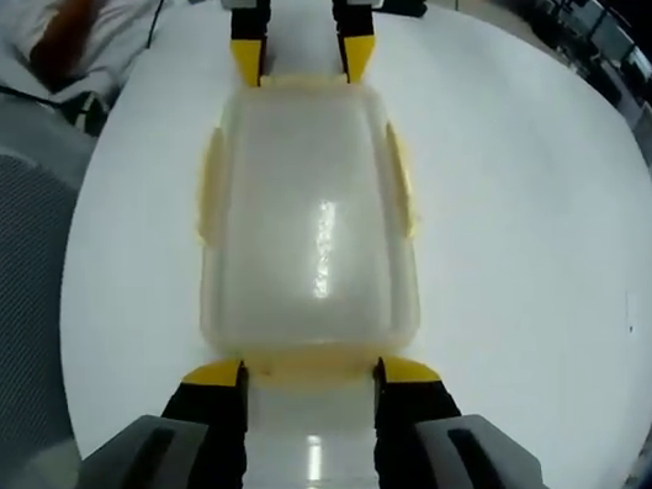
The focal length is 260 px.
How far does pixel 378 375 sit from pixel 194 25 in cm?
38.3

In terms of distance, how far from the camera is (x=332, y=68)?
0.178 metres

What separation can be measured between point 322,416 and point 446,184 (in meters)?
0.158

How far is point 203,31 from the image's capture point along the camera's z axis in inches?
7.71

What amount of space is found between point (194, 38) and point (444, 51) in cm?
27.5

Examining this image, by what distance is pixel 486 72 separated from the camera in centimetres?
20.2

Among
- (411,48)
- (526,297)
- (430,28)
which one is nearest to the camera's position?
(526,297)

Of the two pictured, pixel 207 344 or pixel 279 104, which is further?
pixel 279 104

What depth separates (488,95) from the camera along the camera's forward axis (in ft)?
0.618

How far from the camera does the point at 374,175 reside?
0.151m

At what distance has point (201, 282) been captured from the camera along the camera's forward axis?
13.0 centimetres

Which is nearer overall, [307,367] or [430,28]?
[307,367]

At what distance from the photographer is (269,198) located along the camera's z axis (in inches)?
5.51

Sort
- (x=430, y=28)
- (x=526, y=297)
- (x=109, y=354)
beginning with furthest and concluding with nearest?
1. (x=430, y=28)
2. (x=526, y=297)
3. (x=109, y=354)

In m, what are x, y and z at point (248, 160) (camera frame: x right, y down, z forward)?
(-0.047, -0.051, 0.147)

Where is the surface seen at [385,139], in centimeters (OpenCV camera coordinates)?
(4.0, -6.9, 16.0)

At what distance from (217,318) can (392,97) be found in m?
0.192

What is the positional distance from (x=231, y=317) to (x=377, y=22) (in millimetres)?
318

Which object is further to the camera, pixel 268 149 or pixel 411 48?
pixel 411 48

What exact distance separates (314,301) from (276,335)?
0.085 ft

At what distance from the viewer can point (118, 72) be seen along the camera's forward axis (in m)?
0.326

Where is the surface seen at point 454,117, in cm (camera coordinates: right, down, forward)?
(10.5, -10.0, 17.3)

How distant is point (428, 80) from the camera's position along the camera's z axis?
0.602 ft
